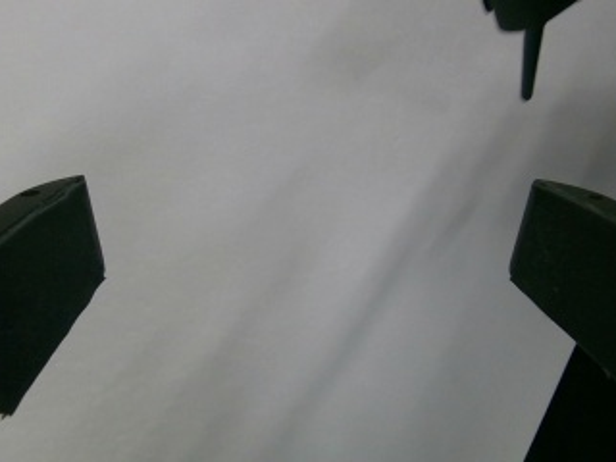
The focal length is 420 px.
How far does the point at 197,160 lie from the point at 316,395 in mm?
127

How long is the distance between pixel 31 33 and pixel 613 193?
34.3cm

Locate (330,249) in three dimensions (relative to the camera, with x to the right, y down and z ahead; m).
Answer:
(0.010, 0.009, 0.204)

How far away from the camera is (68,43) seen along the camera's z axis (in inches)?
9.02

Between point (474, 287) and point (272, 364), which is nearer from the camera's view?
point (272, 364)

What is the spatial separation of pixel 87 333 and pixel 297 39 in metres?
0.20

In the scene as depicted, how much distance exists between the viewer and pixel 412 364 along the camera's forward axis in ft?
0.62

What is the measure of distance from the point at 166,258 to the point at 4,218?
126 millimetres

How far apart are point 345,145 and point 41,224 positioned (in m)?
0.18

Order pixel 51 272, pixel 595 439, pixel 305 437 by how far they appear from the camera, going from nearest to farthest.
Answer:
pixel 51 272
pixel 305 437
pixel 595 439

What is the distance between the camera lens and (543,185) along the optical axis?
8.4 centimetres

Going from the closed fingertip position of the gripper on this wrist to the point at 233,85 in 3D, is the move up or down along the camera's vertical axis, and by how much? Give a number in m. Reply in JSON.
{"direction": "up", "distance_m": 0.078}

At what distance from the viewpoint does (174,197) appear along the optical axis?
20.3 cm

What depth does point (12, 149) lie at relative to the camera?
199mm

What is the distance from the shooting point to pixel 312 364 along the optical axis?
0.18 meters

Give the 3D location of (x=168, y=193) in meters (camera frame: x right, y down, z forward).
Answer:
(-0.069, -0.019, 0.203)

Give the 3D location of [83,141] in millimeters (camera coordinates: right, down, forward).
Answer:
(-115, -46, 207)

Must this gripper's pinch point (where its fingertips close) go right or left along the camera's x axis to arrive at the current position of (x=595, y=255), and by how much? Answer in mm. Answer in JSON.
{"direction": "right", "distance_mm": 51}

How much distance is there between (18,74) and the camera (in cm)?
21.6

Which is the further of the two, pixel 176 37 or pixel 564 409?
pixel 176 37

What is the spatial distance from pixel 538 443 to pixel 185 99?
0.24 meters

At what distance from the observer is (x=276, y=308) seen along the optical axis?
0.19m

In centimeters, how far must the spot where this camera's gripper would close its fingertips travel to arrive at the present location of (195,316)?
9.8

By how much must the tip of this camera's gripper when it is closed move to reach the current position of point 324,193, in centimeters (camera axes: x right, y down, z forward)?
(1.0, -1.5, 10.8)

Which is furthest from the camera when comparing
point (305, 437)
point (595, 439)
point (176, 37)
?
point (176, 37)

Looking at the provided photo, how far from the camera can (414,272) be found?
0.21 meters

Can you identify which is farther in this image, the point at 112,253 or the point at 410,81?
the point at 410,81
